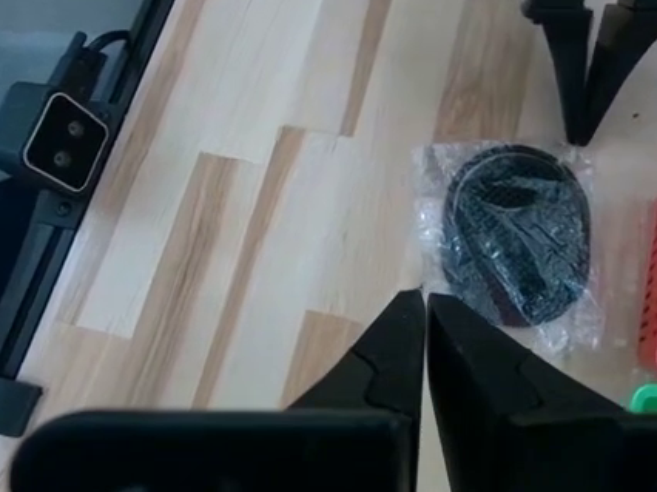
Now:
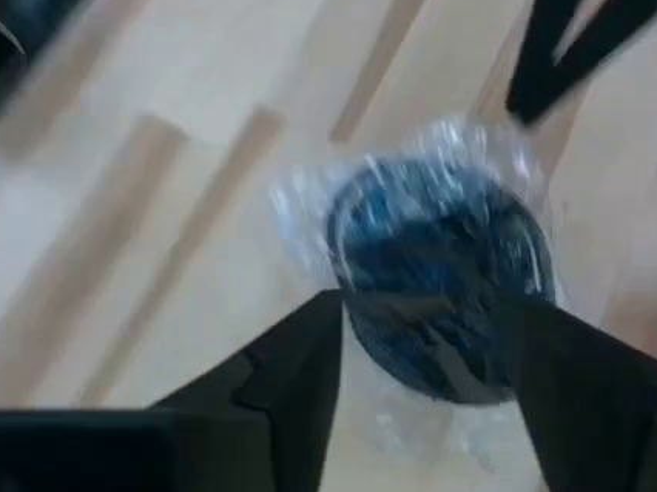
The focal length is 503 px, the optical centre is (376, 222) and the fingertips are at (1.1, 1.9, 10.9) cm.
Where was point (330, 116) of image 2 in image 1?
[337, 120]
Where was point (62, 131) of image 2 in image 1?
[144, 182]
